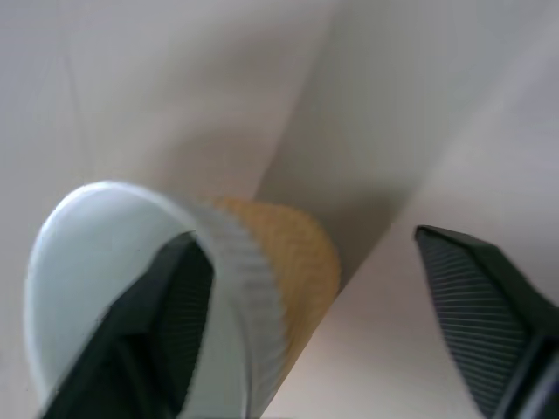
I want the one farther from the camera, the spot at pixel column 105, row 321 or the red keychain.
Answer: Not in the image.
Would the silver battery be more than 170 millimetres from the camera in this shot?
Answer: Not in the image.
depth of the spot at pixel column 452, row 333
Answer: 83 millimetres.
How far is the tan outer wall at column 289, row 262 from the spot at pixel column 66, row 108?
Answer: 210 millimetres.
